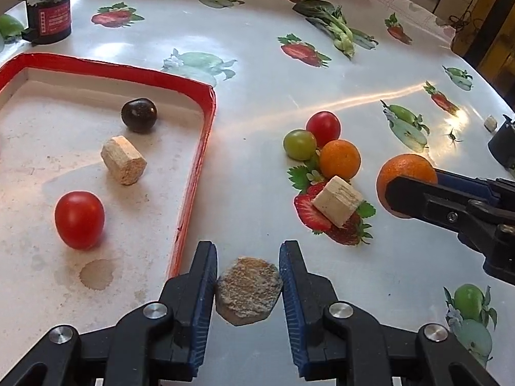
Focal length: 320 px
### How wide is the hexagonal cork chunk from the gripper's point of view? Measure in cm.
That'd be about 2.3 centimetres.

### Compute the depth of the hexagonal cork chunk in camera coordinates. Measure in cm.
The hexagonal cork chunk sits about 11.1 centimetres away.

